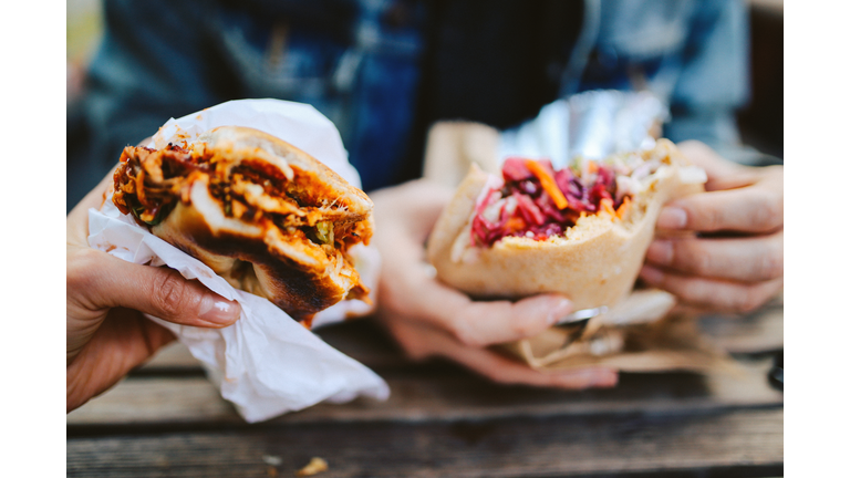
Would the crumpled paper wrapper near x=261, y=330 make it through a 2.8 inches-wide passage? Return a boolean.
false
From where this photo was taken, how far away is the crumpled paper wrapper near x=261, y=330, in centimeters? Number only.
22.2
